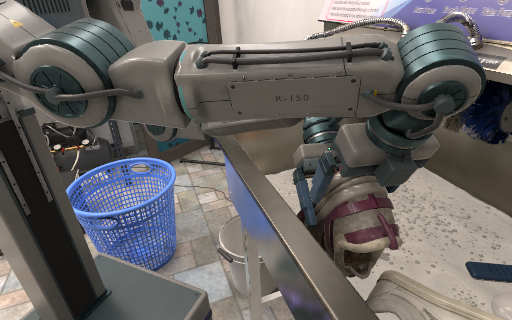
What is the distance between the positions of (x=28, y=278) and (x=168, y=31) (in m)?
1.724

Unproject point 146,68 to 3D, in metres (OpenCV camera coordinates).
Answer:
(-0.105, -0.088, 0.305)

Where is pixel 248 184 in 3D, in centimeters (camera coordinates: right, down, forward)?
(-1.3, 4.3, 56.2)

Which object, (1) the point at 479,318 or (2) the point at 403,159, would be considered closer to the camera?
(2) the point at 403,159

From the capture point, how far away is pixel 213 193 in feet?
6.685

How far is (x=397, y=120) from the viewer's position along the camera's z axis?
31.5 cm

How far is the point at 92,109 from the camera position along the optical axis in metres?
0.325

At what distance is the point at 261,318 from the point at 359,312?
0.893 meters

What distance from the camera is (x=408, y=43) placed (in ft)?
0.955

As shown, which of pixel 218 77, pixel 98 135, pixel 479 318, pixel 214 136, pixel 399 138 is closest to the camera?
pixel 218 77

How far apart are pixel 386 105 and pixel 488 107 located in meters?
0.325

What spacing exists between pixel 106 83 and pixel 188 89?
0.084 meters

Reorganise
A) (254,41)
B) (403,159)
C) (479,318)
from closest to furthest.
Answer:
(403,159), (479,318), (254,41)

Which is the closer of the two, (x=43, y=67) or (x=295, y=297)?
(x=43, y=67)

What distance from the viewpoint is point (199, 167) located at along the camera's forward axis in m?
2.351

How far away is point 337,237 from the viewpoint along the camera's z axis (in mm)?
452

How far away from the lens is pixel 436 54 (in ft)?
0.864

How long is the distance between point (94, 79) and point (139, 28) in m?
0.468

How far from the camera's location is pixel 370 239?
40.5 centimetres

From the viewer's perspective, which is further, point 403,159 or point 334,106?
point 403,159

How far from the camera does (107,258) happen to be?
121.7 cm

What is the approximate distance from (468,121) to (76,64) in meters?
0.554

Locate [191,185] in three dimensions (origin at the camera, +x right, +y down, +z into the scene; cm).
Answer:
(-43.4, 17.2, 213.6)
